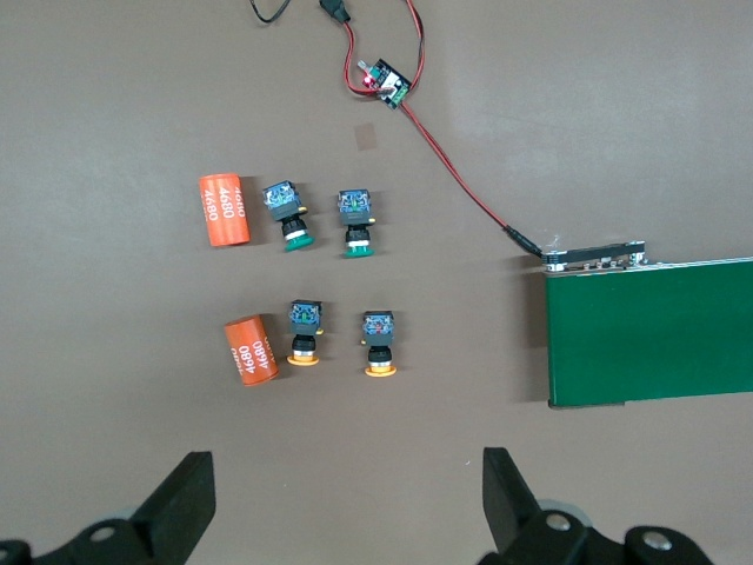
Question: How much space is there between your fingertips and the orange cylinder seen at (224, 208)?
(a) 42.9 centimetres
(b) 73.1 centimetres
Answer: a

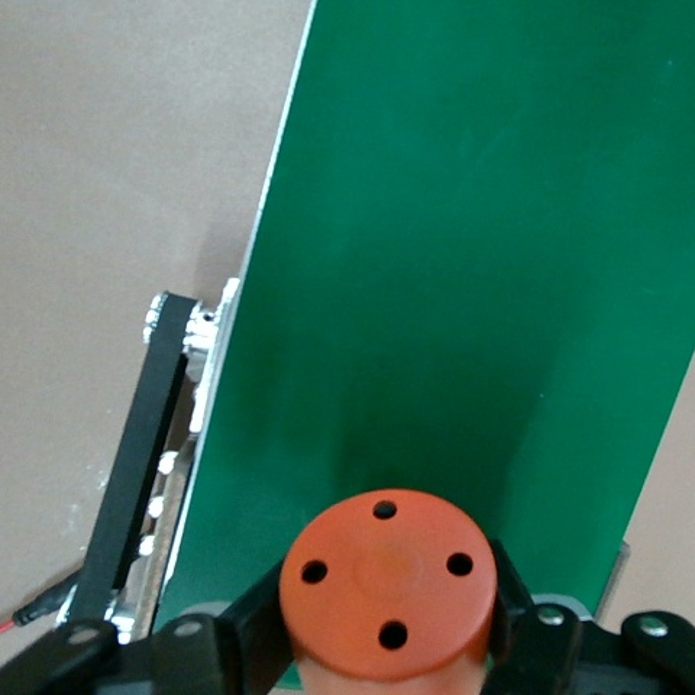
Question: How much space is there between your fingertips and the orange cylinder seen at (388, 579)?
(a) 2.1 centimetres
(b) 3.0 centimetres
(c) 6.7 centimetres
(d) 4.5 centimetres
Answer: d

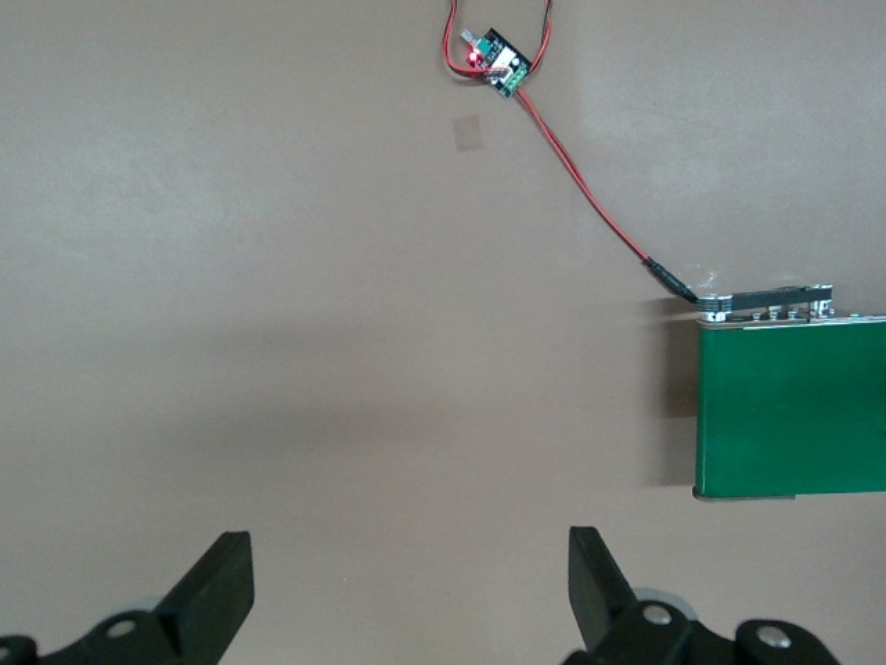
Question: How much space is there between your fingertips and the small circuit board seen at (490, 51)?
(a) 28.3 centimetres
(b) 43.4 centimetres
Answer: b

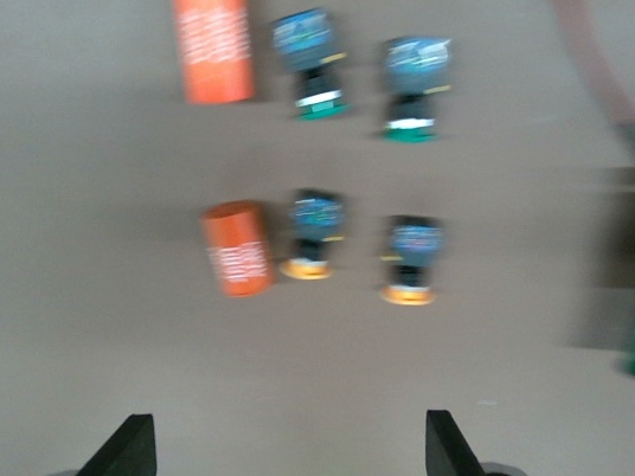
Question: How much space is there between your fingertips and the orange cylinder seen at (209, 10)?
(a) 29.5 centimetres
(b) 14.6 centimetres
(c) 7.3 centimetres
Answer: a

